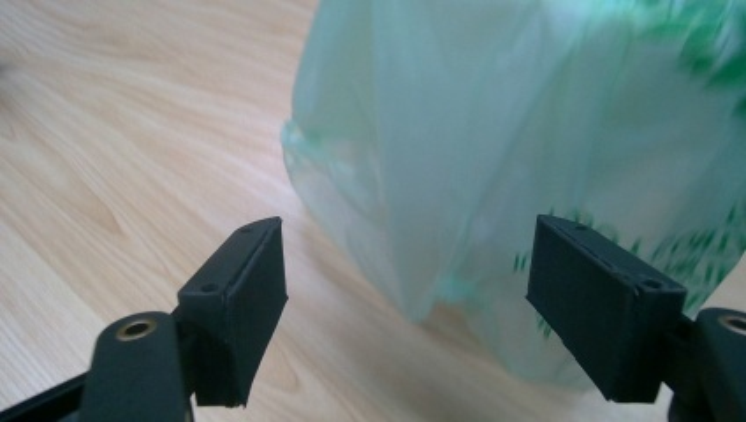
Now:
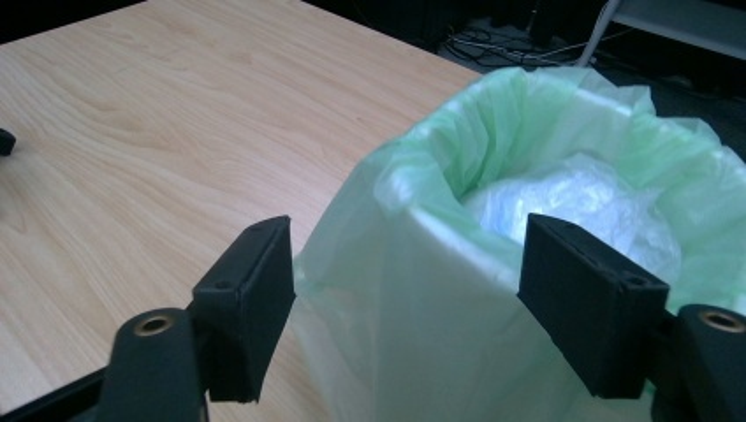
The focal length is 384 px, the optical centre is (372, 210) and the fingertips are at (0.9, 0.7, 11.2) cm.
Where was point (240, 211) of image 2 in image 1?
[233, 109]
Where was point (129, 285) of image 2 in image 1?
[124, 180]
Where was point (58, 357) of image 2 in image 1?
[59, 246]
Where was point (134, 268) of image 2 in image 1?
[128, 164]
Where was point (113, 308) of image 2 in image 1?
[110, 201]
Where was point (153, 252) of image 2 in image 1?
[147, 149]
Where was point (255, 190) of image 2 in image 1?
[248, 89]
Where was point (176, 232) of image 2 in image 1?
[169, 131]
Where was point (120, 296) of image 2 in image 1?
[116, 190]
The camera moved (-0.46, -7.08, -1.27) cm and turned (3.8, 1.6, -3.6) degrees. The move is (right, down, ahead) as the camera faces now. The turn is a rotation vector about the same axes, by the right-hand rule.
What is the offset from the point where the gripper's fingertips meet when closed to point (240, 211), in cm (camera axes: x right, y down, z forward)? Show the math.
Same point in image 1: (233, 109)
Lens distortion: small
Without the rotation = (233, 109) rotated by (-3.8, -1.6, 3.6) degrees = (229, 126)
Disparity in y = 126 - 211 = -85 px
Pixels from centre = 126 - 210 = -84 px
Depth = (focal length * move down - pixels from centre * move ahead) / disparity = (384 * (-7.08) - (-84) * (-1.27)) / (-85) = (-2718.72 - 106.68) / (-85) = -2825.4 / (-85) = 33.2 cm
Right of the camera = (x - centre x) * depth / focal length = (240 - 372) * 33.2 / 384 = -11.4 cm
Down from the camera = (y - centre y) * depth / focal length = (211 - 210) * 33.2 / 384 = 0.1 cm
From the fingertips = (right, down, depth) - fingertips = (-11.4, 0.1, 33.2) - (0.9, 0.7, 11.2) = (-12.3, -0.6, 22.0) cm
If I closed now, would that point be between the fingertips? no
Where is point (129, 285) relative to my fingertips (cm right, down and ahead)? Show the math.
Same point in image 1: (124, 180)
Lens distortion: small
Without the rotation = (124, 180) rotated by (-3.8, -1.6, 3.6) degrees = (111, 189)
Disparity in y = 189 - 285 = -96 px
Pixels from centre = 189 - 210 = -21 px
Depth = (focal length * move down - pixels from centre * move ahead) / disparity = (384 * (-7.08) - (-21) * (-1.27)) / (-96) = (-2718.72 - 26.67) / (-96) = -2745.39 / (-96) = 28.6 cm
Right of the camera: about -18.3 cm
Down from the camera: about 5.7 cm
From the fingertips = (right, down, depth) - fingertips = (-18.3, 5.7, 28.6) - (0.9, 0.7, 11.2) = (-19.2, 5.0, 17.4) cm
If I closed now, would that point be between the fingertips? no
